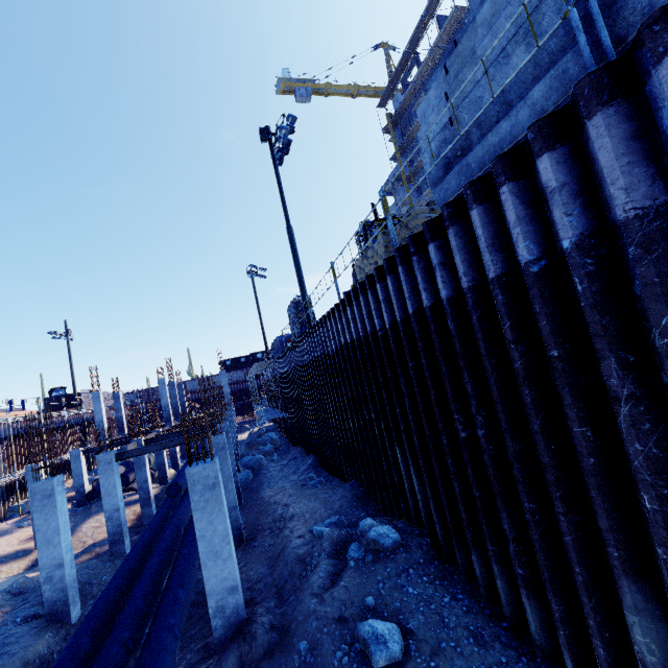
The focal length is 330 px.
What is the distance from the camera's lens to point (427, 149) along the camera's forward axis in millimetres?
5855

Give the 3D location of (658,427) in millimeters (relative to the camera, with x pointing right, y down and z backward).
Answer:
(2763, 796, -2848)

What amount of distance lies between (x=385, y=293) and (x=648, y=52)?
15.8ft

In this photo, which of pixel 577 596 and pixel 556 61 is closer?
pixel 556 61

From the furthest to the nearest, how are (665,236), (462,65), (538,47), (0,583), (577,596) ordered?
(0,583) > (462,65) > (577,596) > (538,47) > (665,236)

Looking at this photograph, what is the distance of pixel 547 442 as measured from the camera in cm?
382

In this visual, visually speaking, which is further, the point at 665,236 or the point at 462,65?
the point at 462,65

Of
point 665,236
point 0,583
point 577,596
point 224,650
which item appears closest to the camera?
point 665,236

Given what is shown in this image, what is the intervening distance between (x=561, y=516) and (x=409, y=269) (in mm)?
4071

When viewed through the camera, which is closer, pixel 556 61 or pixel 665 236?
pixel 665 236

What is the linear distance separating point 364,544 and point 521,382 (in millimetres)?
5154

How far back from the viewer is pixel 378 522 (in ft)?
25.6

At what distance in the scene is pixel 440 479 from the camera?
6.09 m

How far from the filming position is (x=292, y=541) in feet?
29.2

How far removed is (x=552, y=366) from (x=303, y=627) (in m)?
5.93

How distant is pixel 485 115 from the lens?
15.1 ft

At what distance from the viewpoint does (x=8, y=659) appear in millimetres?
8305

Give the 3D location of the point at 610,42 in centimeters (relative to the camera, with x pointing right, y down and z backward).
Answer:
(243, -257, -294)

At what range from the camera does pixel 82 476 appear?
22578 millimetres

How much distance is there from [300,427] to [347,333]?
1213 cm

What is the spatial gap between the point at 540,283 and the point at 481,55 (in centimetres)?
334

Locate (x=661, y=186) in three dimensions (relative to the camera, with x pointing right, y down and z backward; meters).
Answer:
(2.51, -1.13, -2.56)

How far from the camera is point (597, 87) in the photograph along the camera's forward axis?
275cm
